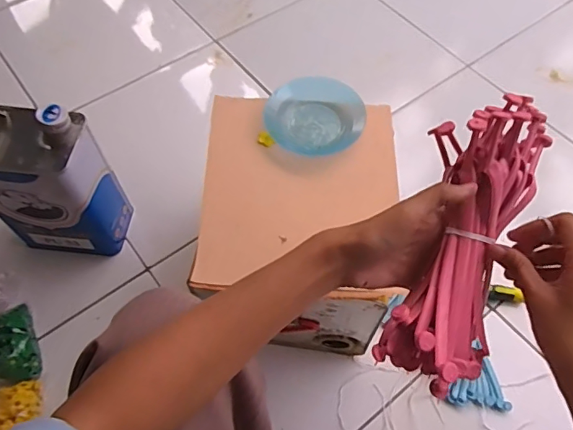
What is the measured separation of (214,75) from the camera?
0.995m

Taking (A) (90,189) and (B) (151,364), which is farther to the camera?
(A) (90,189)

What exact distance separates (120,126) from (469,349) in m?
0.800

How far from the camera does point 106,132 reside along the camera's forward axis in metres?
0.932

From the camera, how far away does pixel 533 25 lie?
110.5 cm

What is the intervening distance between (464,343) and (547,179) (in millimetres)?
697

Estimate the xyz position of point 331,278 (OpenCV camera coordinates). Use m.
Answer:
(0.034, 0.047, 0.355)

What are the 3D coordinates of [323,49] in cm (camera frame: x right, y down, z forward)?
(8.5, -37.9, 109.8)

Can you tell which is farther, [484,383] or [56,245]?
[56,245]

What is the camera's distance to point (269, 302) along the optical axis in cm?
34.0

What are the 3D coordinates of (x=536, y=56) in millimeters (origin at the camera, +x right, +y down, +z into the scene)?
(536, -341, 1028)

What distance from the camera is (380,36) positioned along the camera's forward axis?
1.140m

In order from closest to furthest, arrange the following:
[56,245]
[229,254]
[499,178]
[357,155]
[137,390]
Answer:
[137,390] → [499,178] → [229,254] → [357,155] → [56,245]

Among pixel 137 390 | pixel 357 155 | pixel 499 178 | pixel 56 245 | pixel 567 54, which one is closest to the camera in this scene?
pixel 137 390

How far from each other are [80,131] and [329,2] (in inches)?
29.96

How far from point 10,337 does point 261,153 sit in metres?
0.443

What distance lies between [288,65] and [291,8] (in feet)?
0.569

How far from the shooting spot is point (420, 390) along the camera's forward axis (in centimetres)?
69.2

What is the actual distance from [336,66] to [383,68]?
0.111 metres

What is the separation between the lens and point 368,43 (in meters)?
1.130

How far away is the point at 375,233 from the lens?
13.29 inches

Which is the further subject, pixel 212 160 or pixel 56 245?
pixel 56 245

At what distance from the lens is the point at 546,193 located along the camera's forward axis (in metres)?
0.897
